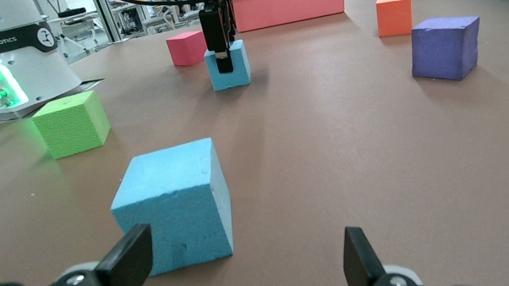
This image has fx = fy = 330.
To aim directly at the light blue block at (173, 190), the end effector must shift, in its own camera frame, up.
Centering the tool tip on the light blue block at (173, 190) calls for a sideways translation of 0.047 m to the left.
Counting only the direction the gripper points, the light blue block at (173, 190) is ahead of the jaw tips by 0.030 m.
